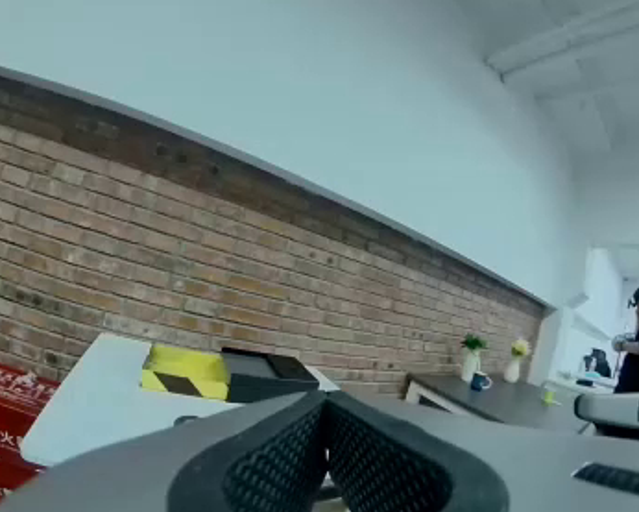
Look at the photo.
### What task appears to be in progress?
Unclear; possibly handling items on a table.

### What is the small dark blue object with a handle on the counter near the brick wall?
A mug.

### Compute the depth of pixel <516, 361> in camera coordinates. Give it in centimetres. Roughly is fine. Tell me briefly.
The camera is separated from pixel <516, 361> by 165 centimetres.

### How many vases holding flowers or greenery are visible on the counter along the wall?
There are two such vases on the counter.

### Need depth of pixel <237, 8> from the camera. Give it in centimetres. Roughly is fine. Use a full sentence.
Seen from the camera, pixel <237, 8> lies at a depth of 75 centimetres.

